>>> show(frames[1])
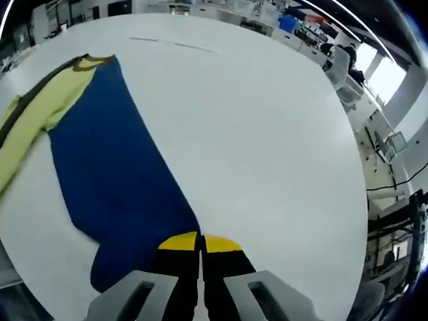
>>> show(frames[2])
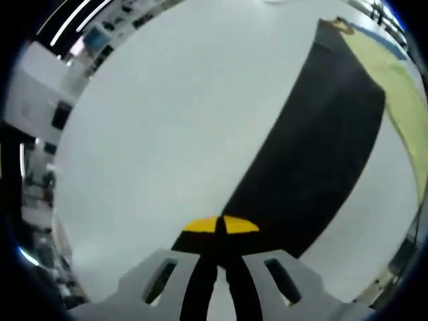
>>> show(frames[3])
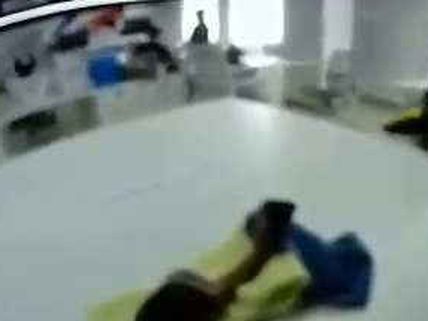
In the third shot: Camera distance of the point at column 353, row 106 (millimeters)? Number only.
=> 4083
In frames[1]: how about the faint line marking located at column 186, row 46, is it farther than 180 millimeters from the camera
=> yes
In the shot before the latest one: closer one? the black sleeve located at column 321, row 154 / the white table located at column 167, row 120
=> black sleeve
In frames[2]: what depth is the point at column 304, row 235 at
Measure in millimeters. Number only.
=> 99
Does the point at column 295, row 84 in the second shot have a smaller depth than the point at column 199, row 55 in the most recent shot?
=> yes
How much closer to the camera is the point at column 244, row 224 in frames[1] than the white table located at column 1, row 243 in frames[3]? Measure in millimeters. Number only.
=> 351
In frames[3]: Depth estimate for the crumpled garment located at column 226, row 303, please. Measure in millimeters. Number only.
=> 306
